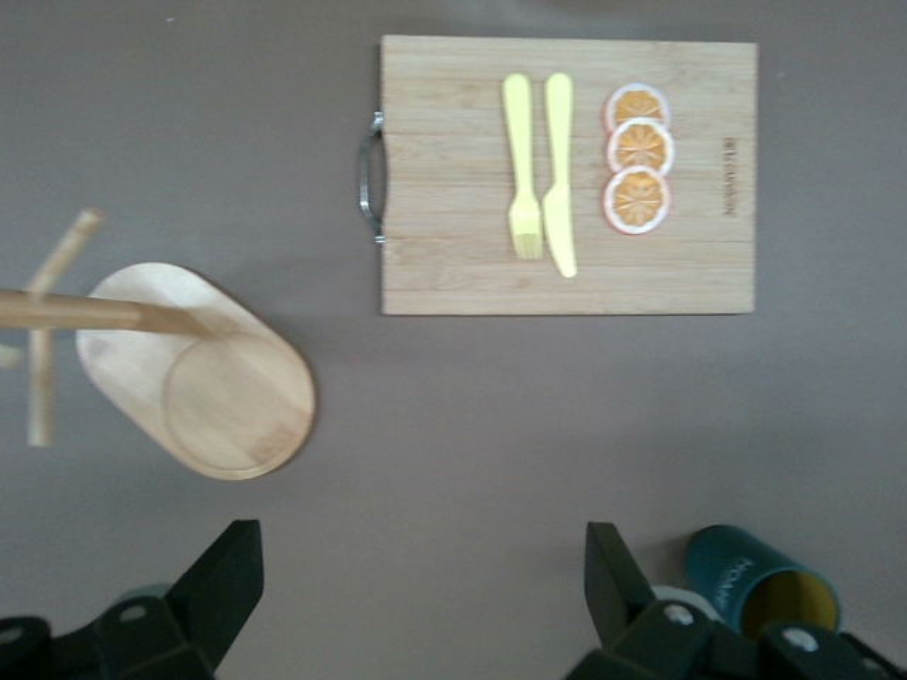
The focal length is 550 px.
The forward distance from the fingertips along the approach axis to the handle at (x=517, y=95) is 32.3 cm.
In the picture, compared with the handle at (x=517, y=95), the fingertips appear lower.
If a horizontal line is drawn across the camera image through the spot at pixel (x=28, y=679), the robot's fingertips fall above it.
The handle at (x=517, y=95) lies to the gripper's right.
